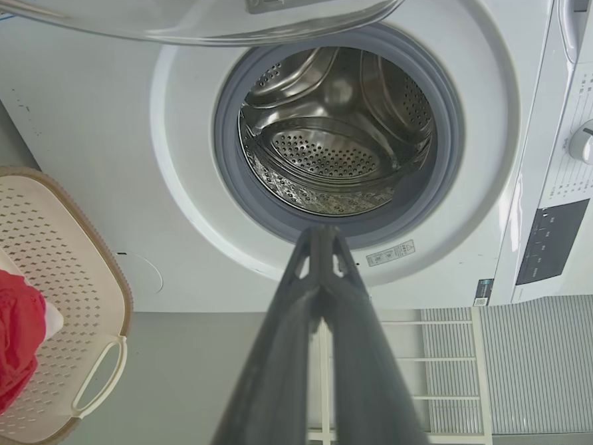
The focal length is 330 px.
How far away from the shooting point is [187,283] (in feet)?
2.061

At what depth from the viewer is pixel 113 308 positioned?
53.6 cm

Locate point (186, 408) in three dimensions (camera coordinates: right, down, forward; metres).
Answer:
(-0.300, 0.510, 0.920)

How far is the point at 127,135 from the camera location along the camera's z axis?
0.475m

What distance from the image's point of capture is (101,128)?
47.6 cm

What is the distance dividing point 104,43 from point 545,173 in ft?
1.962

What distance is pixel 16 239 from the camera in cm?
48.0

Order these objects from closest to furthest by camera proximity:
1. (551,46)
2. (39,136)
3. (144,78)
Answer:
(551,46)
(144,78)
(39,136)

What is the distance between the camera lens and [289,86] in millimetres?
456

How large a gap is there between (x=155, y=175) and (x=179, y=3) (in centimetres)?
23.7

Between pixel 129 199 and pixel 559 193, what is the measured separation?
2.139 ft

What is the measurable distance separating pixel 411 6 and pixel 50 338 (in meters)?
0.674

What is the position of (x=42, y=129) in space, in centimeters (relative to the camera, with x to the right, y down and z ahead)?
(-37.1, -13.7, 49.6)

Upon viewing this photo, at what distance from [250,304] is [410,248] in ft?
1.030

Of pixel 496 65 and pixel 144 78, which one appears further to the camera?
pixel 144 78

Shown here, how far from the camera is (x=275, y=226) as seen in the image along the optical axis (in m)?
0.547

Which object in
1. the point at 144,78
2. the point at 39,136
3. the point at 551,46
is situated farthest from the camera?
the point at 39,136

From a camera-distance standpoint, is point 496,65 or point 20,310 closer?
point 496,65

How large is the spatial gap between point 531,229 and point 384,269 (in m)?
0.236

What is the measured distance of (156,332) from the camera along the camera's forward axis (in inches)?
32.81

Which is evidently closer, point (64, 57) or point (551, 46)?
point (551, 46)

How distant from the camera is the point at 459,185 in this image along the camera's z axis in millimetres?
448

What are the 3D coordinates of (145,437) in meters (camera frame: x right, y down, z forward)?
(-0.342, 0.489, 0.763)
